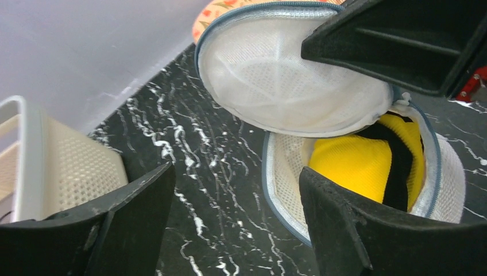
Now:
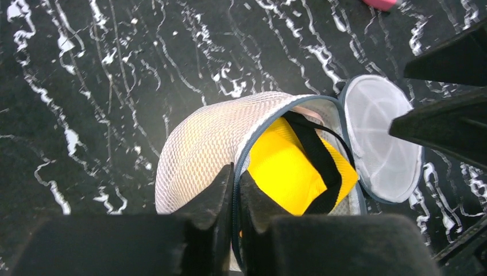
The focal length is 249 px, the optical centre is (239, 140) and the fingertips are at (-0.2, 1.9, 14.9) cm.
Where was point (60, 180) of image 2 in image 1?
[195, 255]
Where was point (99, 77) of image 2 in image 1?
[209, 177]
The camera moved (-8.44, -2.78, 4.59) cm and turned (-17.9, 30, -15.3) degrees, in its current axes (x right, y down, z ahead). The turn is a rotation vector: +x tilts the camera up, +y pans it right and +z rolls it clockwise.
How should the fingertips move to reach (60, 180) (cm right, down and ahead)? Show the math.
In image 1: (195, 255)
Lens distortion: small
Corrected for the turn = (195, 255) rotated by (17.9, -30, 15.3) degrees = (16, 151)
Parallax in x = 16 - 60 = -44 px
Pixels from centre = 16 - 239 = -223 px
Depth = (focal length × move right - pixels from centre × move ahead) / parallax = (249 × (-8.44) - (-223) × 4.59) / (-44) = (-2101.56 - (-1023.57)) / (-44) = -1077.99 / (-44) = 24.5 cm
Right of the camera ≈ -17.9 cm
Down from the camera ≈ 4.0 cm
Offset = (right, down, depth) - fingertips = (-17.9, 4.0, 24.5) - (-0.2, 1.9, 14.9) = (-17.7, 2.1, 9.6) cm
Between the fingers? no
